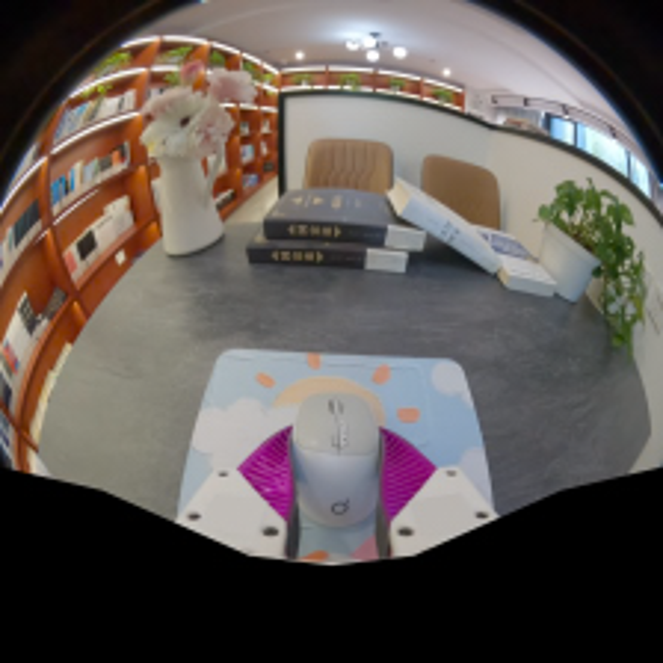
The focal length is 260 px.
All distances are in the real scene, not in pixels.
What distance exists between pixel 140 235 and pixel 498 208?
216.8 centimetres

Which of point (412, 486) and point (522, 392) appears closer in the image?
point (412, 486)

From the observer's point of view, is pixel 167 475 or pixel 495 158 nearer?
pixel 167 475

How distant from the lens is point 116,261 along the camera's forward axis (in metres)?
1.21

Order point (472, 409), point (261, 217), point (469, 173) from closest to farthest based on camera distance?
point (472, 409) < point (469, 173) < point (261, 217)

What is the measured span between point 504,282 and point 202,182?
0.55 metres

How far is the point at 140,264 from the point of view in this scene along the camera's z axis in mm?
390

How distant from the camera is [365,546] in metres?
0.13

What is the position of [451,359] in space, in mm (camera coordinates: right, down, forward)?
(128, 31, 257)

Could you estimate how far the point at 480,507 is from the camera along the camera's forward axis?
64 millimetres

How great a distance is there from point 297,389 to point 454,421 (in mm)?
146

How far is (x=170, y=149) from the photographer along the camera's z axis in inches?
9.66

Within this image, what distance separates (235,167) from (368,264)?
3008 mm

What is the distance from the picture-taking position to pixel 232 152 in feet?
7.54

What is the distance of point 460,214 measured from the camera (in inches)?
34.72

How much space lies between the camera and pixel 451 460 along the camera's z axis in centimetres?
17.9

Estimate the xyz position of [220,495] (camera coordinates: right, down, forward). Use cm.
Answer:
(-4.3, 6.3, 7.7)

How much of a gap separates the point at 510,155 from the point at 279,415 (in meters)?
1.39

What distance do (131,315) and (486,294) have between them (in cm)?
53.5

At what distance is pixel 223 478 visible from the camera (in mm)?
89

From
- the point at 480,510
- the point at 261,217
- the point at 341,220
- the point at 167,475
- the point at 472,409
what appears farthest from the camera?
the point at 261,217

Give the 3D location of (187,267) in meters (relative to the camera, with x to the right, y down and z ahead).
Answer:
(-0.238, -0.104, 0.372)

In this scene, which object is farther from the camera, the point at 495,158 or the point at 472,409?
the point at 495,158
